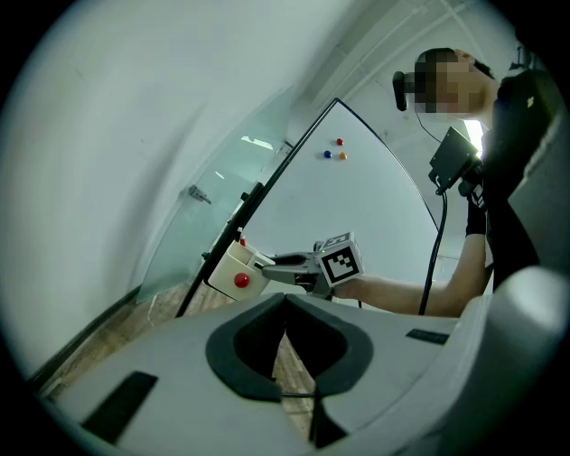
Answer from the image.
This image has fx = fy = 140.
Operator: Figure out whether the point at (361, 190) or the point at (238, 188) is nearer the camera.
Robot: The point at (238, 188) and the point at (361, 190) differ in depth, and the closer of them is the point at (361, 190).
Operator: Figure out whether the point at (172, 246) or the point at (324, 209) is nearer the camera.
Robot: The point at (324, 209) and the point at (172, 246) differ in depth, and the closer of them is the point at (324, 209).
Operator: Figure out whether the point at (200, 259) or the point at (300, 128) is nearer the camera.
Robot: The point at (300, 128) and the point at (200, 259) differ in depth, and the closer of them is the point at (200, 259).
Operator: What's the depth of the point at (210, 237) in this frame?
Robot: Measured from the camera, the point at (210, 237) is 1.50 meters away.
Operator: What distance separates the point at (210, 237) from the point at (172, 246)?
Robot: The distance from the point at (210, 237) to the point at (172, 246) is 0.61 meters.
